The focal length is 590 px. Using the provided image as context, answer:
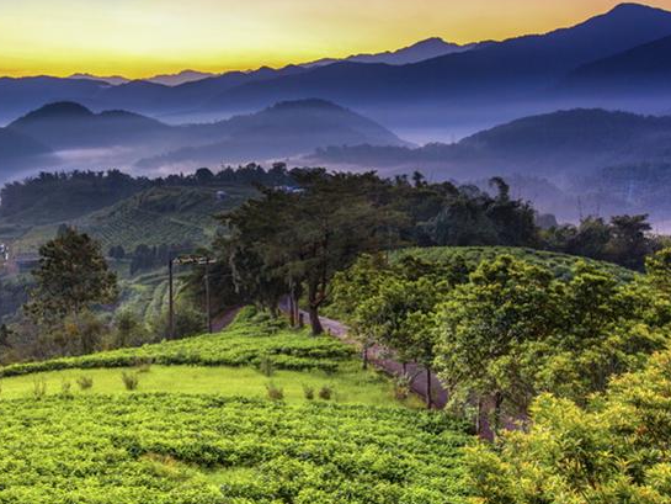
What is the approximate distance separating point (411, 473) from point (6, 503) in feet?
29.1

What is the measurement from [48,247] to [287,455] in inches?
1383

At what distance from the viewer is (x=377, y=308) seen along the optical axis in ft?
76.9

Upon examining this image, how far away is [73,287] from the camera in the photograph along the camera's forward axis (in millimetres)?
43915

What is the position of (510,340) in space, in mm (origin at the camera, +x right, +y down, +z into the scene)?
(4654, 2421, 16975)

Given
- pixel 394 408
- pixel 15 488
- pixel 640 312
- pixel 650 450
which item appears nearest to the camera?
pixel 650 450

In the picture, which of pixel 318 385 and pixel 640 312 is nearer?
pixel 640 312

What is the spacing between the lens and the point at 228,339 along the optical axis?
35.0m

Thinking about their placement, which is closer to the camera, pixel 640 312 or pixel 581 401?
pixel 581 401

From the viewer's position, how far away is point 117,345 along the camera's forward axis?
45363 millimetres

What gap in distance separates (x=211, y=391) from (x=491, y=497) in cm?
1578

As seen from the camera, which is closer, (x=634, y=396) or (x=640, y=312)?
(x=634, y=396)

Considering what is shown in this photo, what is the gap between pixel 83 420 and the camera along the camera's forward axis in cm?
1654

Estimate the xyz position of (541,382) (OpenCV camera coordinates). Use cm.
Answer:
(469, 305, 1465)

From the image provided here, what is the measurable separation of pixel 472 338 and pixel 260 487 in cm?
759

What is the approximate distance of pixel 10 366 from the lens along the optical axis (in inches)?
1094

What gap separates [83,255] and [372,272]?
1035 inches

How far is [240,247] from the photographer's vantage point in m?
46.0

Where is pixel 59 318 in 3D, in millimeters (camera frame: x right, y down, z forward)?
(-23725, 5788, 48161)

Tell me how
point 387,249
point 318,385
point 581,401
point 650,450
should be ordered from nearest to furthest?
1. point 650,450
2. point 581,401
3. point 318,385
4. point 387,249

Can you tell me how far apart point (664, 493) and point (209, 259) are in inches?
1843

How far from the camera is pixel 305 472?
44.3 feet

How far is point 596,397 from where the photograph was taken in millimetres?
11028
